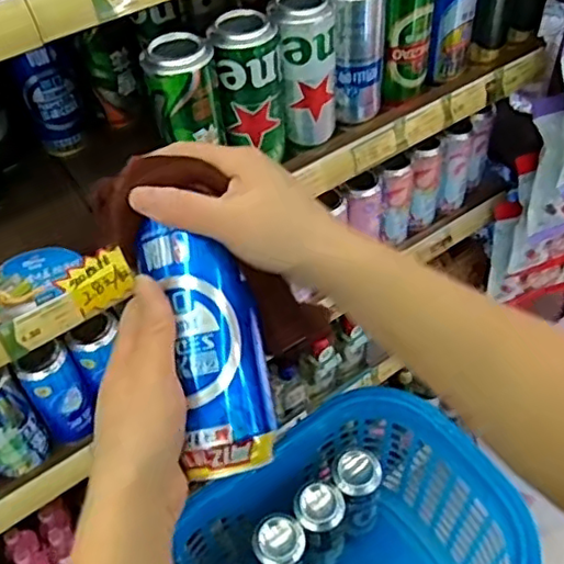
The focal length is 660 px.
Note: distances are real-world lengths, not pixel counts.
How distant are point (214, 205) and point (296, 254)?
0.179 ft

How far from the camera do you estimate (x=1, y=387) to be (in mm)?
669

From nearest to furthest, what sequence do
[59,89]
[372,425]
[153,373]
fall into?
[153,373]
[59,89]
[372,425]

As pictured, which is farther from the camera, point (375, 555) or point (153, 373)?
point (375, 555)

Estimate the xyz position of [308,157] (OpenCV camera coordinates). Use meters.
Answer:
(0.030, -0.137, 0.718)

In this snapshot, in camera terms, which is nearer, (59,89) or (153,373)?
(153,373)

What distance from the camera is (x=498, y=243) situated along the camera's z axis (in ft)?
3.397

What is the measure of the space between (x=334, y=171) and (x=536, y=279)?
0.526m

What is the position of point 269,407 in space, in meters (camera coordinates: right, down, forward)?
(-0.007, 0.072, 0.395)

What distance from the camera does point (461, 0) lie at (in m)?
0.691

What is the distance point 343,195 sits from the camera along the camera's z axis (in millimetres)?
826

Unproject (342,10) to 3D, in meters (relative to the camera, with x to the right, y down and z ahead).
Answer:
(0.059, -0.264, 0.624)

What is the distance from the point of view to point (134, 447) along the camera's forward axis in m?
0.346

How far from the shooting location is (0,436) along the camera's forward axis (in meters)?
0.707

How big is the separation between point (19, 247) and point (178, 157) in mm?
455

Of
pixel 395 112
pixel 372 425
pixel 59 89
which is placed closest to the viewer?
pixel 59 89

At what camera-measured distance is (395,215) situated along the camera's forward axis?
0.894m

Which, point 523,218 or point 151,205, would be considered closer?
point 151,205

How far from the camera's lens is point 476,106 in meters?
0.797

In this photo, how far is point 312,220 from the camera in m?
0.378

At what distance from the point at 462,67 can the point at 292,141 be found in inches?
9.42

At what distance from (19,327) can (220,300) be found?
298mm

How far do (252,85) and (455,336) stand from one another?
0.328 m
